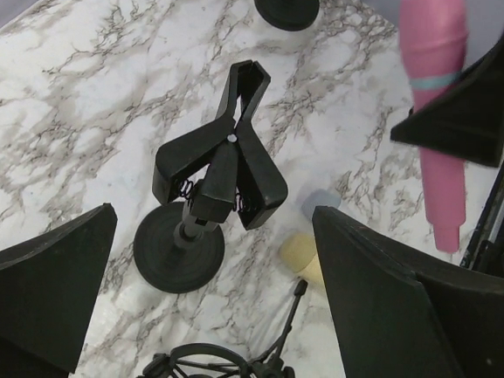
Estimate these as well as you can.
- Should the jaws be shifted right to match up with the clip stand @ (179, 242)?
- No
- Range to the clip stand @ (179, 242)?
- About 11.6 inches
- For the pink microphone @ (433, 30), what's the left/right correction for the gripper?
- Right by 5.8 inches
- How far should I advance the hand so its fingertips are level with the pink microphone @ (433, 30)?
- About 5.8 inches
